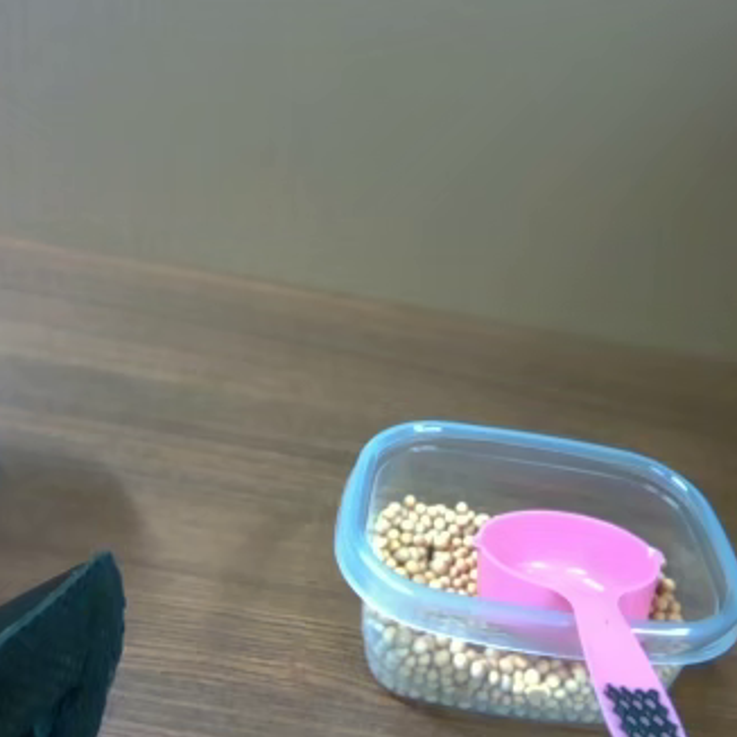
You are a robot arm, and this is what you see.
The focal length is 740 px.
Query: Determine if the end effector, advanced 8.6 cm along its pointing direction, would still be short of the pink plastic scoop.
A) Yes B) No
Result: A) Yes
Query: sideways offset the pink plastic scoop vs gripper
A) right: 3.7 cm B) left: 3.7 cm
Result: A) right: 3.7 cm
